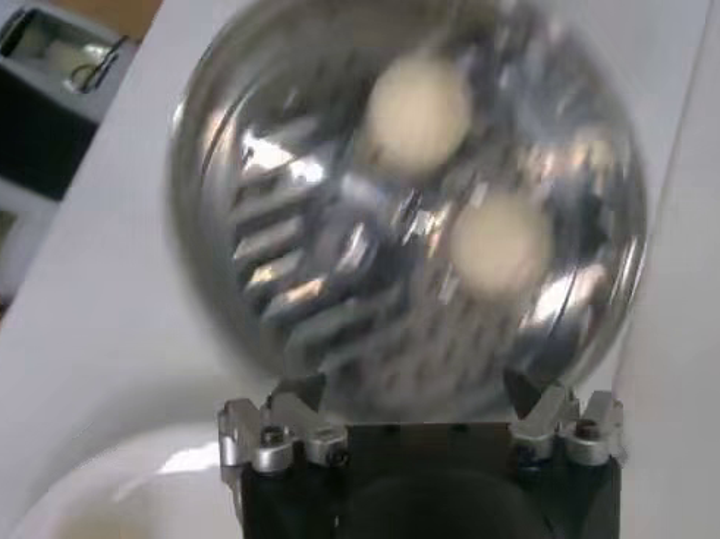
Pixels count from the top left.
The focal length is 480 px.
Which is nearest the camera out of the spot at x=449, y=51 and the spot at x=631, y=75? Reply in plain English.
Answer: It looks like the spot at x=449, y=51 is nearer.
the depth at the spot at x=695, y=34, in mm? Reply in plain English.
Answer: It's 588 mm away.
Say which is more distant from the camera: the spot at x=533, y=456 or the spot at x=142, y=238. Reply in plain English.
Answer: Looks like the spot at x=142, y=238.
